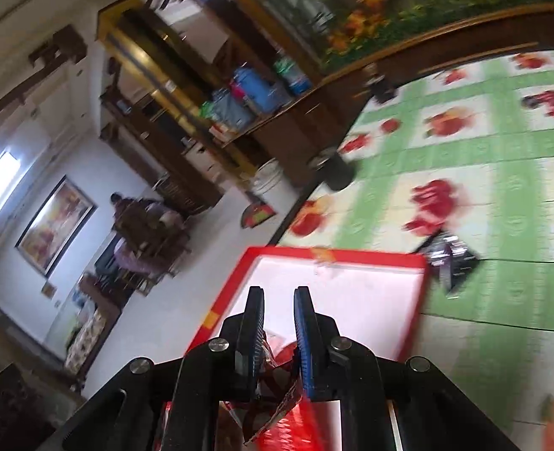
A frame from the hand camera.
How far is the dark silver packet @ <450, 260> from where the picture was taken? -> 0.19 metres
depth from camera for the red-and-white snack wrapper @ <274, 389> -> 0.09 metres
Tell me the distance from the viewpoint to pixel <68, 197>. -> 3.66 metres
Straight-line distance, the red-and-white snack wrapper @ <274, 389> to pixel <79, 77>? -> 4.05 metres
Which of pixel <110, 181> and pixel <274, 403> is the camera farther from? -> Pixel <110, 181>
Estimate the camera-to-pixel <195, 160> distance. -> 4.00 metres
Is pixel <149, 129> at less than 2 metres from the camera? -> No
